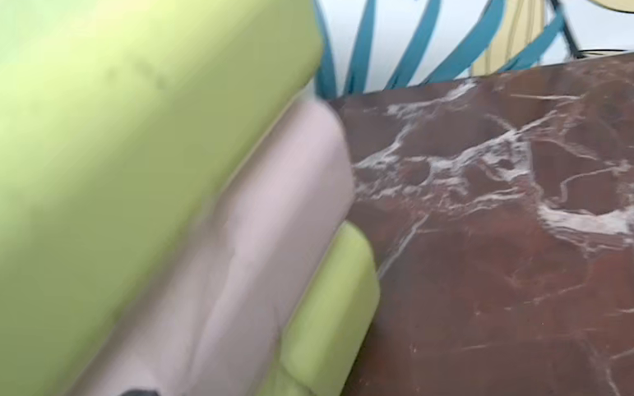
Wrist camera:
Question: I want to know how far the point at (8, 302) is from the camera.
A) 56 millimeters B) 92 millimeters C) 150 millimeters D) 34 millimeters
Answer: C)

Question: Need to know if the point at (399, 181) is further from the camera than the point at (556, 304).
A) No B) Yes
Answer: B)

Question: Tell me whether the point at (617, 46) is closer to the camera than the point at (311, 298).
A) No B) Yes
Answer: A)

Question: What's the camera's distance to the point at (614, 41)?
A) 857 millimeters B) 171 millimeters C) 293 millimeters D) 501 millimeters
Answer: D)

Question: Would you say the point at (158, 352) lies more than 430 millimeters from where the camera is?
A) Yes B) No
Answer: B)

Question: Kindly provide the distance between the point at (158, 352) and the point at (617, 46).
A) 238 millimeters B) 504 millimeters
Answer: B)

Question: how far the point at (556, 304) from the point at (8, 302)
A) 88 millimeters B) 49 millimeters C) 156 millimeters D) 277 millimeters
Answer: D)

